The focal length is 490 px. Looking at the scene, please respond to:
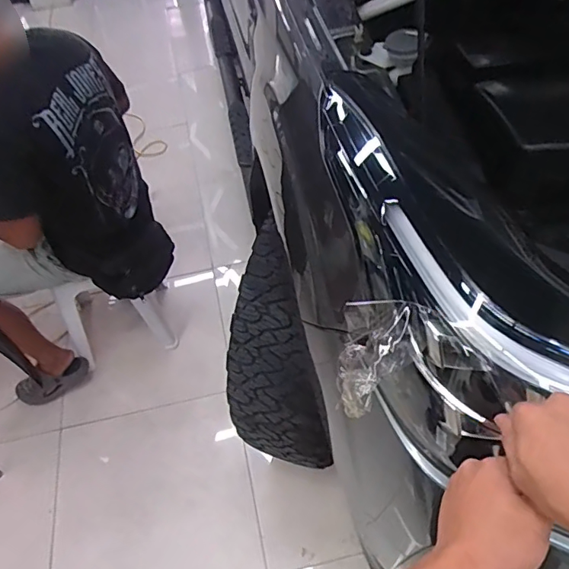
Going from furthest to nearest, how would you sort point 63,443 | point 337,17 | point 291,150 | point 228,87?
point 228,87 > point 63,443 > point 337,17 > point 291,150

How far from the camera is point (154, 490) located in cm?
151.8

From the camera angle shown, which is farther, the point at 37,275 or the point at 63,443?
the point at 63,443

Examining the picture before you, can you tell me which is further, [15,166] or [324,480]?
[324,480]

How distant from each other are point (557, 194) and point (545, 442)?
18.21 inches

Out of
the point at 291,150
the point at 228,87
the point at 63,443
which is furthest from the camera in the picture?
the point at 228,87

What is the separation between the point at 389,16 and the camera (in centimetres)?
89.3

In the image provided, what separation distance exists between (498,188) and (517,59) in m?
0.426

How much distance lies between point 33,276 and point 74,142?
0.468 m

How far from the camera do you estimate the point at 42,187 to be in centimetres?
116.1

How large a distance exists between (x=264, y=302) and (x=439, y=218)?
561mm

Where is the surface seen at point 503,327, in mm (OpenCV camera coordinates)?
(221, 44, 498)

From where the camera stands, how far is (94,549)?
1.465 m

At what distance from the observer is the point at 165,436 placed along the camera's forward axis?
1636mm

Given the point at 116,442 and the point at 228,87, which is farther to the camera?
the point at 228,87

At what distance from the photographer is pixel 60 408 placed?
66.27 inches

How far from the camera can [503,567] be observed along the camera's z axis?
35.1 centimetres

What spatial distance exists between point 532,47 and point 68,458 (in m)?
1.671

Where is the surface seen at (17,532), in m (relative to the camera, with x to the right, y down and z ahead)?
(-0.814, 0.756, 1.464)

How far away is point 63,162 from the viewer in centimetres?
116.3

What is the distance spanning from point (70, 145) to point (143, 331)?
2.800 ft

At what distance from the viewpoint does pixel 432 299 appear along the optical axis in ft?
1.714

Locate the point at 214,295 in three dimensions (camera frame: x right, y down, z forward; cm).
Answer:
(-28.4, 4.4, 199.0)
